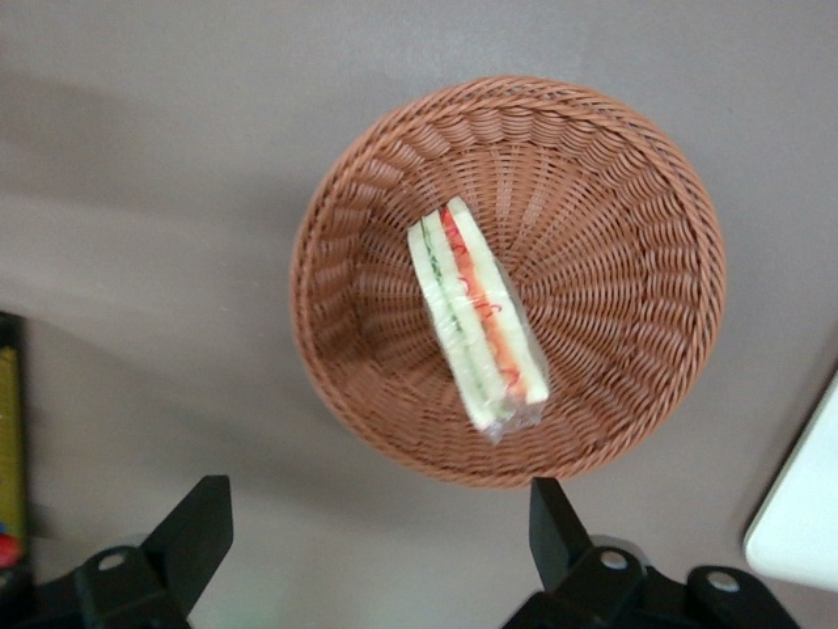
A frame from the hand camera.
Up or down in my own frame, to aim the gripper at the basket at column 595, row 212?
In the gripper's own frame, pointing straight at the basket at column 595, row 212 requires the gripper to move up.
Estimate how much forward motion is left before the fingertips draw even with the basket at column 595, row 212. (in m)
Only counting the approach direction, the basket at column 595, row 212 is forward of the fingertip plane by 0.218 m.
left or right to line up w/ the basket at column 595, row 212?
To center on the basket at column 595, row 212, the arm must translate right.
